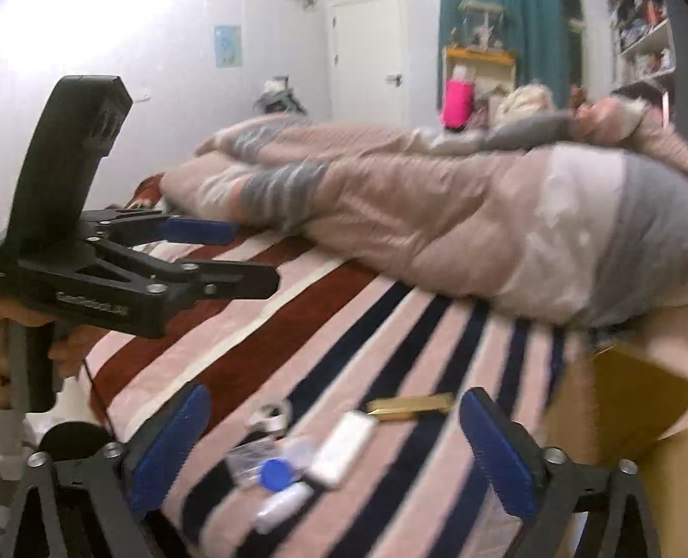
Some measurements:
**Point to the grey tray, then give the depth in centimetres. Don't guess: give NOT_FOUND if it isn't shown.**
NOT_FOUND

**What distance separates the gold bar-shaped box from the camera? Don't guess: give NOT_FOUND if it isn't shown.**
30.3 cm

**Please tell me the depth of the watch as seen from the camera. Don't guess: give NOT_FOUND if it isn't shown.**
NOT_FOUND

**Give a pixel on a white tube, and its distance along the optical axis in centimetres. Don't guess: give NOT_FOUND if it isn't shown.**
[282, 507], 20.5 cm

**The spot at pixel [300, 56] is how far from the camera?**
259.6 cm

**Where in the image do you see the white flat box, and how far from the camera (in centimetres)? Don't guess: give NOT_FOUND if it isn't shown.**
[343, 448], 26.1 cm

